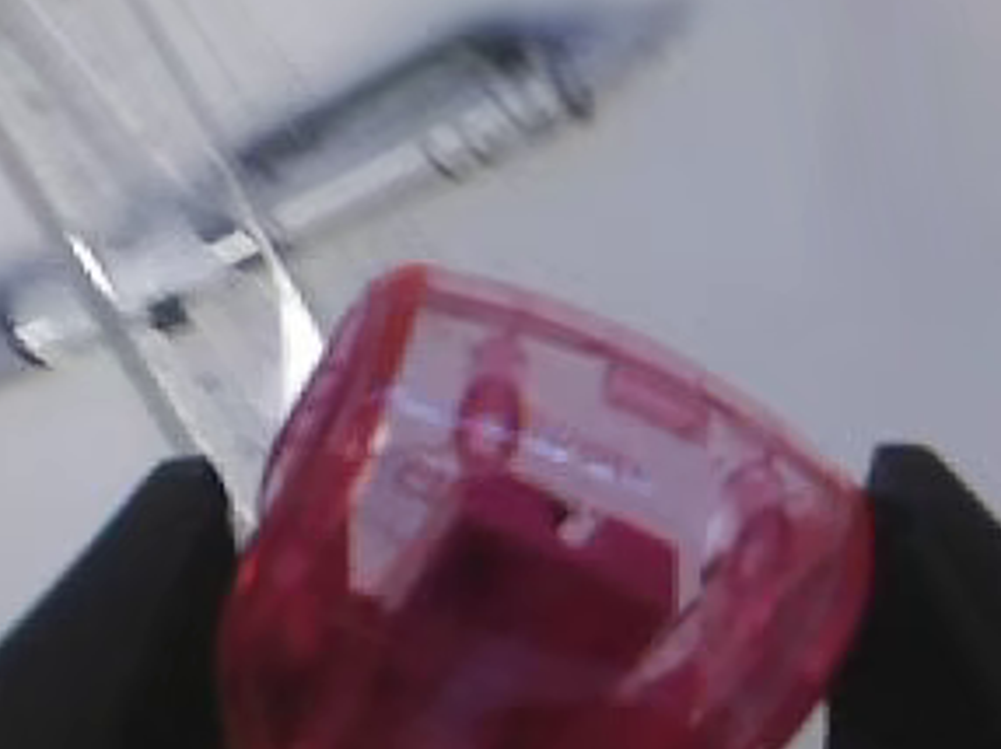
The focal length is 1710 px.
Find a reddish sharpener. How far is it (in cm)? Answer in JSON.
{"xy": [551, 596], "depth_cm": 10.7}
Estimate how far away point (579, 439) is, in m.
0.104
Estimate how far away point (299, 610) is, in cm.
10.7
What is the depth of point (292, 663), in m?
0.108
